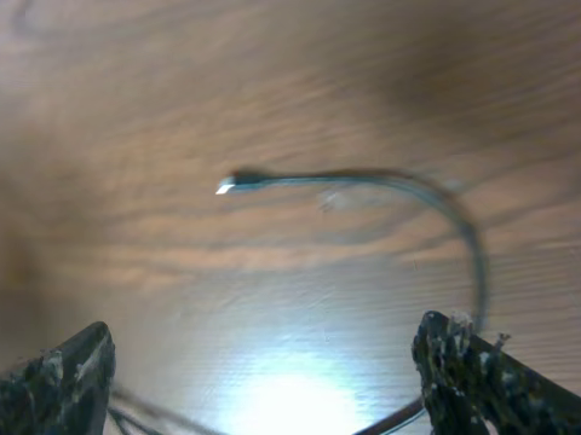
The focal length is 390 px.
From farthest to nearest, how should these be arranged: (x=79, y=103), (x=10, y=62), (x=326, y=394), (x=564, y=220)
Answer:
(x=10, y=62), (x=79, y=103), (x=326, y=394), (x=564, y=220)

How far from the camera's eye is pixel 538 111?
236 mm

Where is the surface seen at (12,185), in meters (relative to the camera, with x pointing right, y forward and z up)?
(-0.245, 0.324, 0.028)

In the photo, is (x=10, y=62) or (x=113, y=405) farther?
(x=10, y=62)

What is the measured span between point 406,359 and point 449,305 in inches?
1.66

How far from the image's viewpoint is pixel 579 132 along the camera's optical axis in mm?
231

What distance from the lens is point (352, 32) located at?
26.2cm

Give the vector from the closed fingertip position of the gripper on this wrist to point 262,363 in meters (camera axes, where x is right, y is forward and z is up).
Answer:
(-0.011, 0.171, -0.064)

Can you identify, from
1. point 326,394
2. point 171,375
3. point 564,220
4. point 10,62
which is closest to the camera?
point 564,220

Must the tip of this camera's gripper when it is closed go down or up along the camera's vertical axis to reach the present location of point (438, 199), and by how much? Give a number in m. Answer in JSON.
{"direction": "up", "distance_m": 0.045}

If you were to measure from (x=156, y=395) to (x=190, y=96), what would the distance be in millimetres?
224

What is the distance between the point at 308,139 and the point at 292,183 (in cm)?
3.1

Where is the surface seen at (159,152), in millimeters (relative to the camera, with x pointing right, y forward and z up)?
(-100, 291, 49)

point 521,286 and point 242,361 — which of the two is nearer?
point 521,286

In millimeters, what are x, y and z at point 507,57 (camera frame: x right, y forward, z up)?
(127, 241, 94)

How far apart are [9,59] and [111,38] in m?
0.113

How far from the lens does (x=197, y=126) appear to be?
0.285 metres

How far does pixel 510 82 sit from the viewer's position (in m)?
0.240

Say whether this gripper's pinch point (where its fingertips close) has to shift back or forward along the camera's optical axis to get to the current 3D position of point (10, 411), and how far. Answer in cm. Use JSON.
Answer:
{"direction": "back", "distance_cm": 3.9}

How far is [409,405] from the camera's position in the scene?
0.798ft

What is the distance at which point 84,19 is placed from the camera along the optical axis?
12.36 inches

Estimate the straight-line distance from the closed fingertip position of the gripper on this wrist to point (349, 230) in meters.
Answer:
0.171

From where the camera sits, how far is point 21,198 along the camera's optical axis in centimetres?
32.0

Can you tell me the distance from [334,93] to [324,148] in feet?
0.120

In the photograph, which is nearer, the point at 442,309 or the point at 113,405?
the point at 442,309

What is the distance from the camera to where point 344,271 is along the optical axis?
25.6 centimetres

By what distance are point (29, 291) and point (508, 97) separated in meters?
0.380
